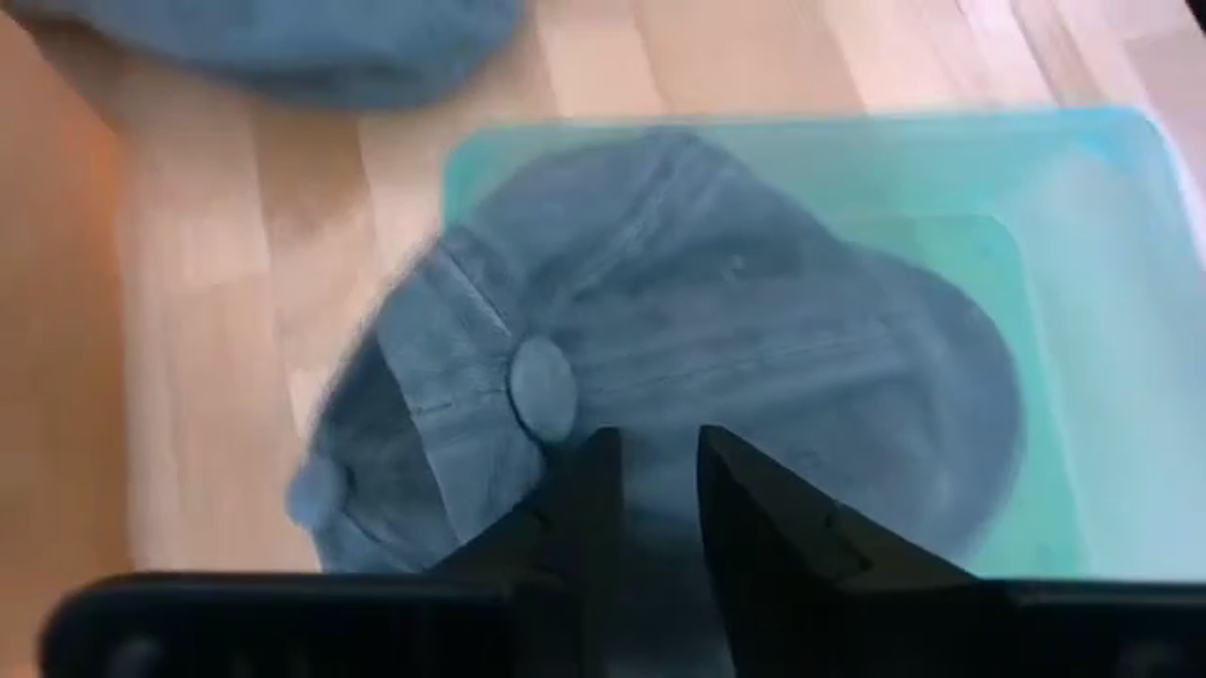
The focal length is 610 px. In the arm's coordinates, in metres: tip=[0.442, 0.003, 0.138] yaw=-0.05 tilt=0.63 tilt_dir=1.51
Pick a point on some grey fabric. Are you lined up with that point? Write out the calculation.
Grey fabric: pixel (328, 53)
Spot straight below the gripper: (634, 489)
Error right in the image ≈ -0.117 m
Error up in the image ≈ 0.160 m
Image right, in the arm's axes = (cos(yaw), sin(yaw)) = (cos(-0.05), sin(-0.05)) = (0.999, -0.050)
Image up, in the arm's axes = (-sin(yaw), cos(yaw)) = (0.050, 0.999)
Move = error right * image right + error up * image up = -0.117 * (0.999, -0.050) + 0.160 * (0.050, 0.999) = (-0.109, 0.166) m
Target = tip + move = (0.442, 0.003) + (-0.109, 0.166) = (0.333, 0.169) m
Length of the move = sqrt((-0.109)^2 + 0.166^2) = 0.199 m
Lined up (within 0.02 m)? 0.199 >= 0.02, so no
